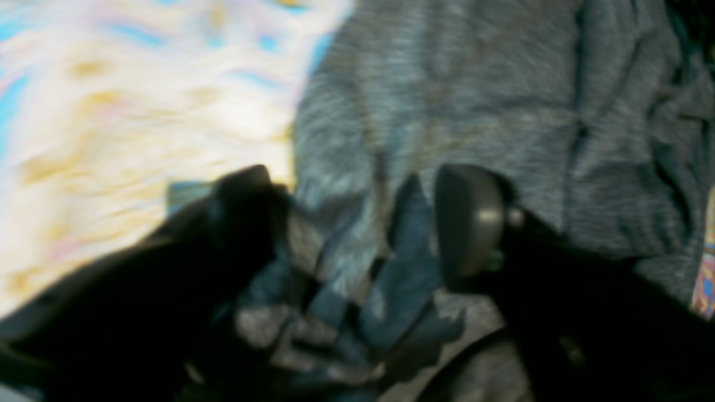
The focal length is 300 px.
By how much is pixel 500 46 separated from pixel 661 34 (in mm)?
127

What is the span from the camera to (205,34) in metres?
0.097

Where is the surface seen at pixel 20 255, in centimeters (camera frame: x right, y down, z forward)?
(-9.2, 1.4, 8.0)

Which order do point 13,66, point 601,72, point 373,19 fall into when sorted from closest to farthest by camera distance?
point 13,66
point 373,19
point 601,72

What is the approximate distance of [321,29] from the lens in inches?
4.43

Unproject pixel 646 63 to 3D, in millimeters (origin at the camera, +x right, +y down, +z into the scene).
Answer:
(169, -83, 178)

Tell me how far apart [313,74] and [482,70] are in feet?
0.279

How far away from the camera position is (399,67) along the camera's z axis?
12.7cm

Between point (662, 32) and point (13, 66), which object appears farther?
point (662, 32)

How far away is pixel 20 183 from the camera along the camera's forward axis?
80mm

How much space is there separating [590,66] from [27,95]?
0.778ft

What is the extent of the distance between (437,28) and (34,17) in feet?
0.444

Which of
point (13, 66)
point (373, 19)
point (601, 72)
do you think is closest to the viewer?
point (13, 66)

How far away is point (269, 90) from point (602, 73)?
17.7cm

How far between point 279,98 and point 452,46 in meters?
0.084

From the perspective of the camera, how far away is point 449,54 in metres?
0.137

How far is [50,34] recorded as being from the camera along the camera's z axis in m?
0.082

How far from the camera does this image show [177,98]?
0.095 m

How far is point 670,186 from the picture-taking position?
0.163 m

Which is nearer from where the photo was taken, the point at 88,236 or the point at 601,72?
the point at 88,236

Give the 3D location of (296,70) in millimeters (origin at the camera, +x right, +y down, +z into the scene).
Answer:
(-24, -48, 109)

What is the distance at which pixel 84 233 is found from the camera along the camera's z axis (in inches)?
3.36

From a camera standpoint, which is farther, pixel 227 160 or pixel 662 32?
pixel 662 32
